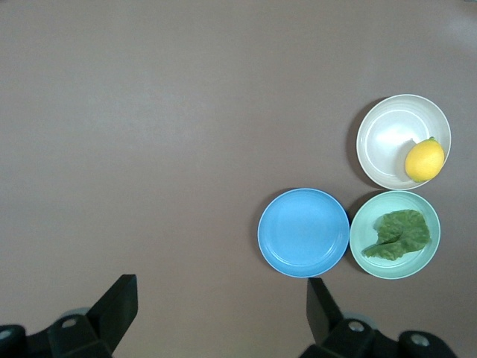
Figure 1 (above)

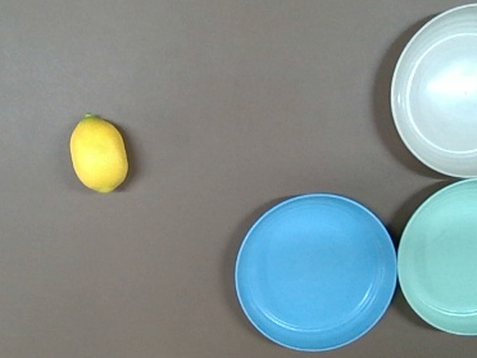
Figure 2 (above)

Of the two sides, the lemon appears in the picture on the left.
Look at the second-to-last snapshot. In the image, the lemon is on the right.
